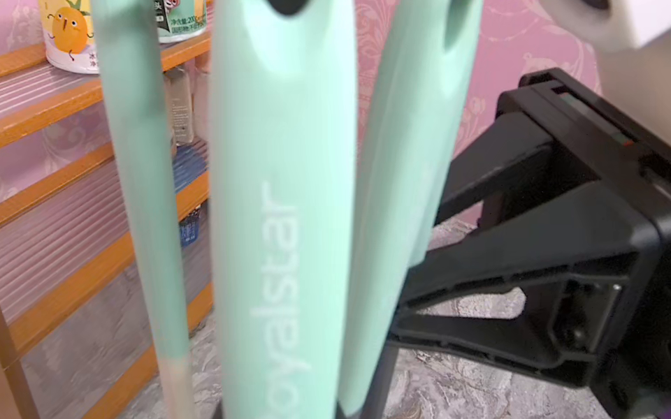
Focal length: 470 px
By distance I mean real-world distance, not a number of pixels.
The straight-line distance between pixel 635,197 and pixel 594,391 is 6.4 cm.
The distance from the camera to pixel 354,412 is 11.8 cm.
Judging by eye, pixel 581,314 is 14.8 cm from the camera.
